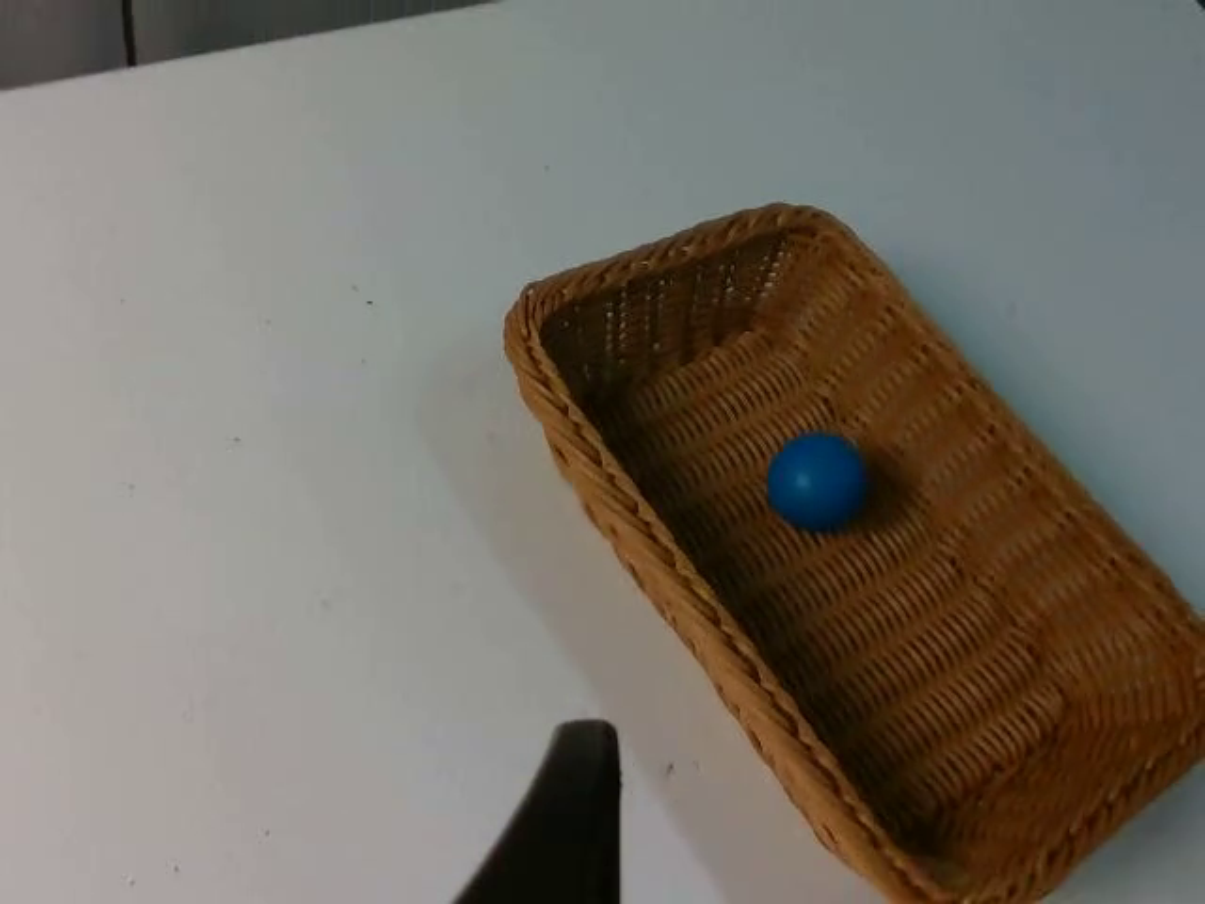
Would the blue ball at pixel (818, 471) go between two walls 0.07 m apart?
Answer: Yes.
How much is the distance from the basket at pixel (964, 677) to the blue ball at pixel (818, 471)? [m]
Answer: 0.112 m.
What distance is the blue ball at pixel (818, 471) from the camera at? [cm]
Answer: 49.9 cm.
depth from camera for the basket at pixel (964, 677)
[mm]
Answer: 508 mm.
